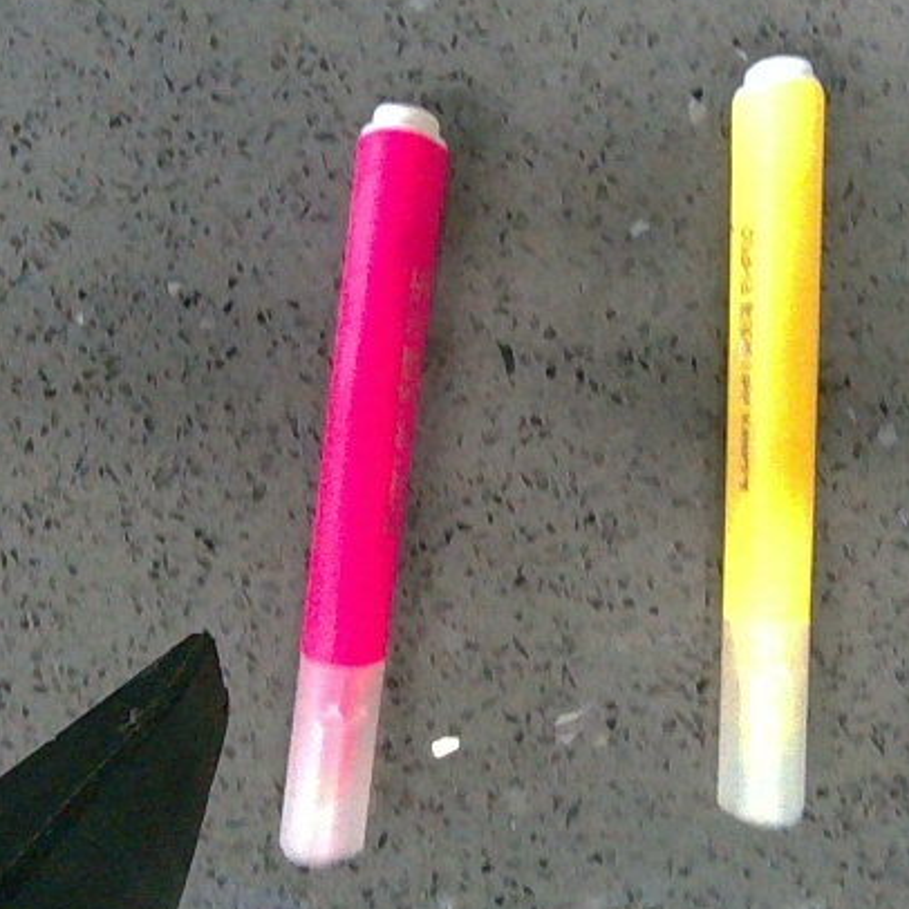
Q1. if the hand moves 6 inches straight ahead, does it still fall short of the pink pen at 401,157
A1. no

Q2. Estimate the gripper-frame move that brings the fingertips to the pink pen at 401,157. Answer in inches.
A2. left 1.0 inches, up 1.6 inches, forward 3.1 inches

